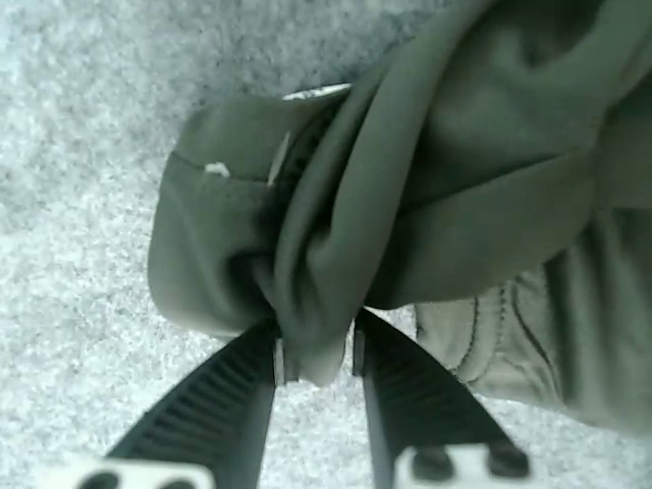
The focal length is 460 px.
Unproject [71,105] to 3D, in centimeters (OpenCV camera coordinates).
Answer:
(-6.6, -3.7, 12.1)

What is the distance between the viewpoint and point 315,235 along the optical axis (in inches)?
4.26

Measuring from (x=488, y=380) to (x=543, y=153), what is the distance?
7.0 cm

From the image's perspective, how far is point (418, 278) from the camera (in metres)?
0.11

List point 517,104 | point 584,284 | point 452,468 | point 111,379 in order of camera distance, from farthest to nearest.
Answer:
point 111,379 → point 584,284 → point 517,104 → point 452,468

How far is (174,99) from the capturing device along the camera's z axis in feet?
0.40

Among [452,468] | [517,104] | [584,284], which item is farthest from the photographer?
[584,284]

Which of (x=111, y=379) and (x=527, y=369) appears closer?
(x=527, y=369)

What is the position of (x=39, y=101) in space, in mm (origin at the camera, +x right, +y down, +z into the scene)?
(-75, -38, 121)

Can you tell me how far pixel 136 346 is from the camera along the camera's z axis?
5.98 inches

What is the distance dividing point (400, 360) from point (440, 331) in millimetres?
31

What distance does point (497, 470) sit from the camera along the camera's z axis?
7.3 cm

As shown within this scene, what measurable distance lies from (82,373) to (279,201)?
0.328ft

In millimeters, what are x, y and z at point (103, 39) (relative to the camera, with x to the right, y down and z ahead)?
(-55, -52, 115)

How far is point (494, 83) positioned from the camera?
10.1 cm

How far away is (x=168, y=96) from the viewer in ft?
0.40

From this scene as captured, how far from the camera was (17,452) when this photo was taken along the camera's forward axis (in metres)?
0.17

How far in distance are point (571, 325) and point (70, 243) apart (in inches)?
5.74

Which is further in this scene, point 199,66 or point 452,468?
point 199,66

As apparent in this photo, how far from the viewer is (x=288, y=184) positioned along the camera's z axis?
0.11 metres

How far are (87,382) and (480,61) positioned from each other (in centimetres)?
15.5

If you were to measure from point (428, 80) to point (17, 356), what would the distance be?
0.15 m
